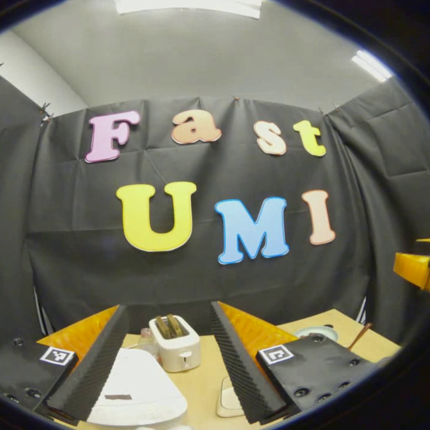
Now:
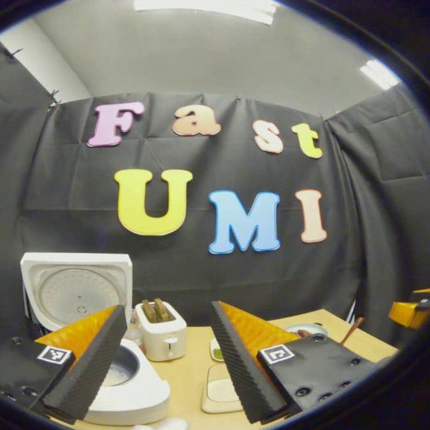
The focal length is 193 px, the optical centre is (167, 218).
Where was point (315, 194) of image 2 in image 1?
[321, 194]
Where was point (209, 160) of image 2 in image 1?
[212, 169]
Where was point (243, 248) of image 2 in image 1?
[252, 256]
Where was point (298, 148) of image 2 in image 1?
[302, 147]
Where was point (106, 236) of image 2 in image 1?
[114, 255]
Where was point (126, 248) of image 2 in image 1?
[135, 265]
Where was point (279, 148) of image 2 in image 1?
[282, 149]
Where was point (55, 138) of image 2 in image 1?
[51, 155]
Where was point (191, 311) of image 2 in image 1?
[201, 320]
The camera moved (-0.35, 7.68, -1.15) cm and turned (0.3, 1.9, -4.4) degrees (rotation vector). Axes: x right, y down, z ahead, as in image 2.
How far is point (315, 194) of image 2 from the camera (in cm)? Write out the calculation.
Same point in image 1: (321, 194)
Lens distortion: too large to triangulate
Depth by eye ≈ 82.2 cm
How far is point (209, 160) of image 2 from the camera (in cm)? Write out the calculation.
Same point in image 1: (212, 169)
Lens distortion: too large to triangulate
Depth by eye ≈ 88.6 cm
